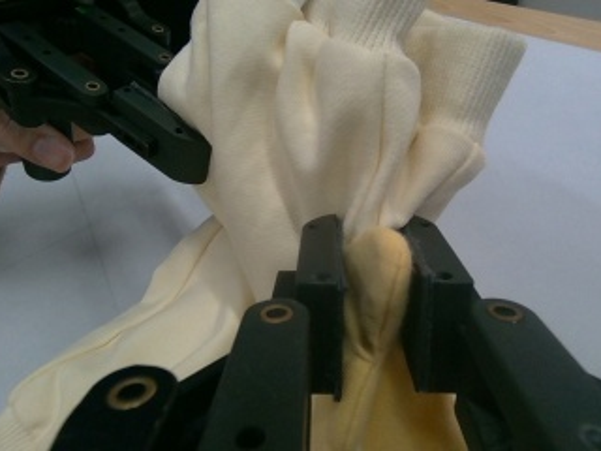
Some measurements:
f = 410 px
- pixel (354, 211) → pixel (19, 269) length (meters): 0.271
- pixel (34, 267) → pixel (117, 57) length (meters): 0.169
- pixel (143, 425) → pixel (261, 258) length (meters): 0.071
